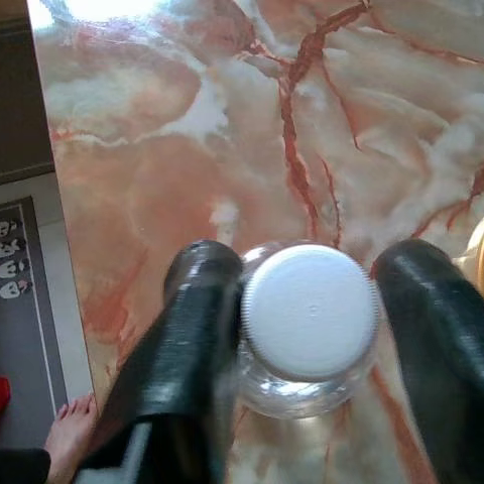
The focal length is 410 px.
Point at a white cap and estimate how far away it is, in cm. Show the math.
Pixel: (309, 312)
Edges: (310, 245), (310, 380)
Size in pixels = 380 - 245 = 135 px
Real size ~ 3.0 cm
Distance = focal length * real size / size in pixels = 410 * 3.0 / 135 = 9.1 cm
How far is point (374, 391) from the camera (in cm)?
20.8
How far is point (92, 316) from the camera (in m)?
0.21
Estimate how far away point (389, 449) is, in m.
0.20
